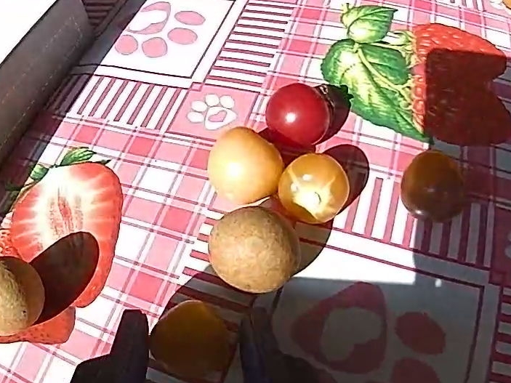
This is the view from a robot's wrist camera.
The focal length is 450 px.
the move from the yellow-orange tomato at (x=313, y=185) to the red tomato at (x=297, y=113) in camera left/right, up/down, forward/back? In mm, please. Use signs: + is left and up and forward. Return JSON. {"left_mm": 1, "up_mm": 24, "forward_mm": 15}
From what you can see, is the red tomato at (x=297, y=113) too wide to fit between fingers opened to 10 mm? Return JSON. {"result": true}
